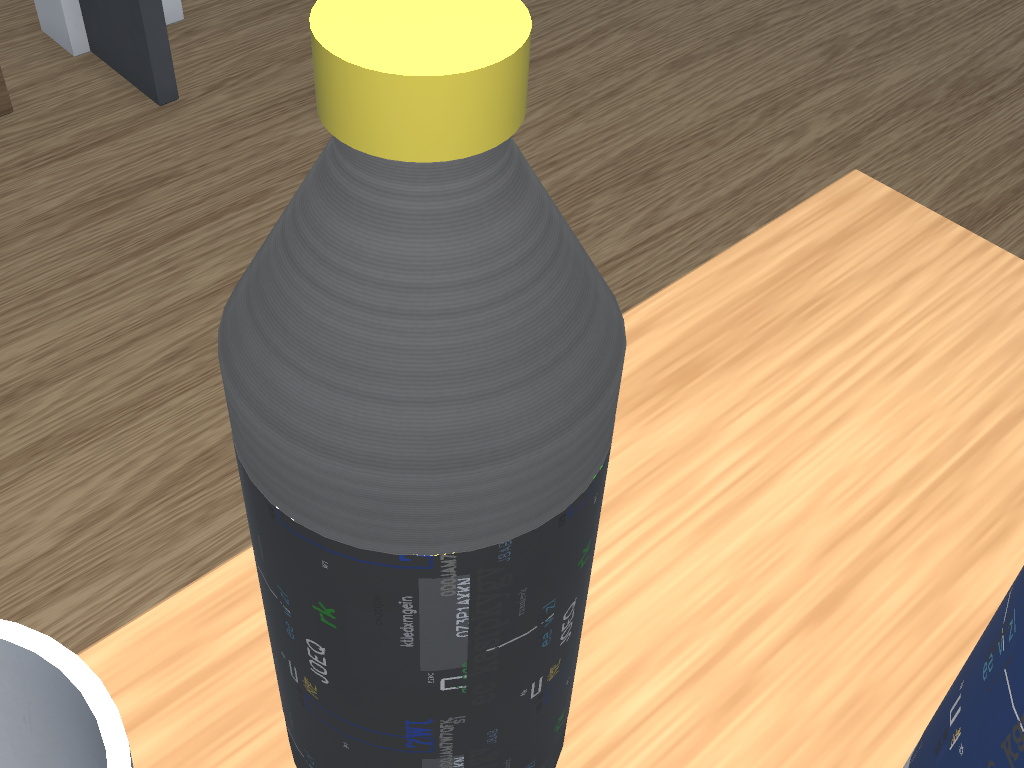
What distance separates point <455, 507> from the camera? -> 7.0 inches.
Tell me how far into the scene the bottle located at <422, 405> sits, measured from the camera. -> 6.7 inches.
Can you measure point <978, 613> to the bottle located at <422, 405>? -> 8.3 inches.
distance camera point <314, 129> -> 69.8 inches.
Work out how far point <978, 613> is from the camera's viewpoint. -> 12.4 inches.
